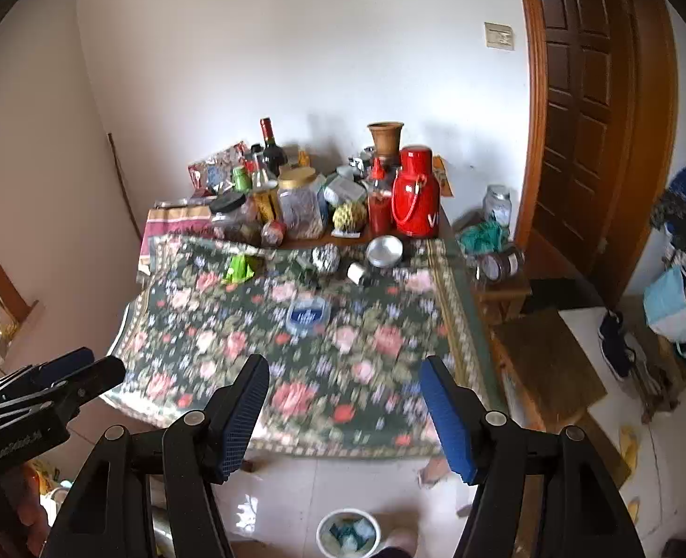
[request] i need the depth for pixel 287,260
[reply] Approx. 62.3 centimetres.
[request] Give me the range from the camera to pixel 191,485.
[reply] Approx. 4.8 centimetres.
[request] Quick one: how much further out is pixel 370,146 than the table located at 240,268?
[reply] Approx. 21.8 centimetres.
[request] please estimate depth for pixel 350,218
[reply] Approx. 63.9 centimetres.
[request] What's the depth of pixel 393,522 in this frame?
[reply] Approx. 69.7 centimetres.
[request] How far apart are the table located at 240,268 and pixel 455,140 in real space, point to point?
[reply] Approx. 71.5 centimetres.
